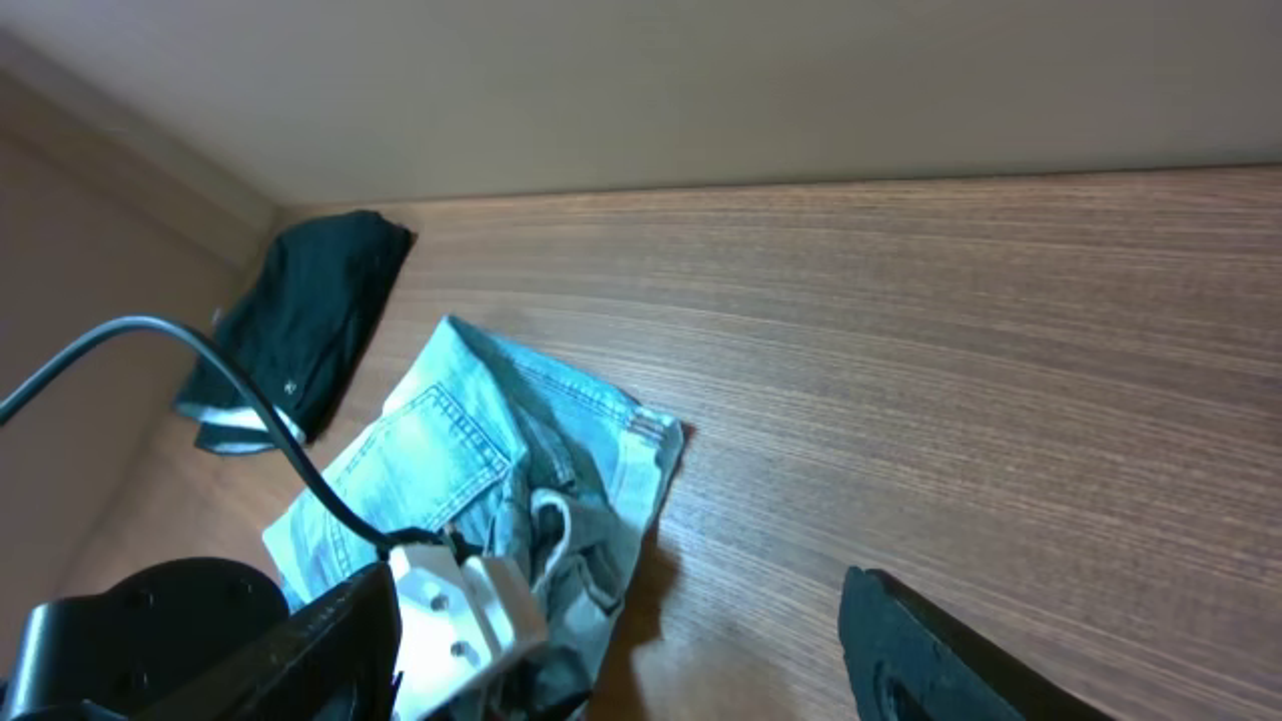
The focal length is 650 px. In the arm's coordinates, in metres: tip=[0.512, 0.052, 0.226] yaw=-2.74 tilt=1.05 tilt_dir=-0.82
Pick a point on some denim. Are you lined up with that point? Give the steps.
Denim: at (509, 449)
Where the gripper would land if lowered straight down: (922, 684)
Error right in the picture ≈ -0.209 m
Error up in the picture ≈ 0.132 m
Picture right, in the arm's axes = (cos(yaw), sin(yaw)) = (cos(-2.74), sin(-2.74)) = (-0.920, -0.391)
Picture up, in the arm's axes = (-sin(yaw), cos(yaw)) = (0.391, -0.920)
Move = error right × picture right + error up × picture up = -0.209 × (-0.920, -0.391) + 0.132 × (0.391, -0.920) = (0.244, -0.040) m
New position = tip + move = (0.512, 0.052) + (0.244, -0.040) = (0.756, 0.012) m
Distance to move = √(0.244² + (-0.040)²) = 0.247 m
Lined up (within 0.02 m)? 0.247 ≥ 0.02, so no
